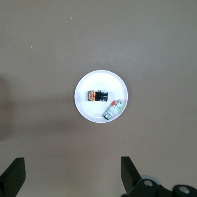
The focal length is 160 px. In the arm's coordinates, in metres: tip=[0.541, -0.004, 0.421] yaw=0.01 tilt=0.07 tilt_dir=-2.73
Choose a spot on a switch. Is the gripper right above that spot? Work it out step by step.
Switch: pixel (97, 96)
Where the gripper would land: (86, 100)
Error right in the image ≈ 0.039 m
Error up in the image ≈ 0.016 m
Image right, in the arm's axes = (cos(yaw), sin(yaw)) = (cos(0.01), sin(0.01)) = (1.000, 0.010)
Image up, in the arm's axes = (-sin(yaw), cos(yaw)) = (-0.010, 1.000)
Move = error right · image right + error up · image up = 0.039 · (1.000, 0.010) + 0.016 · (-0.010, 1.000) = (0.039, 0.016) m
Goal = tip + move = (0.541, -0.004) + (0.039, 0.016) = (0.580, 0.012) m
Length of the move = √(0.039² + 0.016²) = 0.042 m
Lined up (within 0.02 m)? 0.042 ≥ 0.02, so no
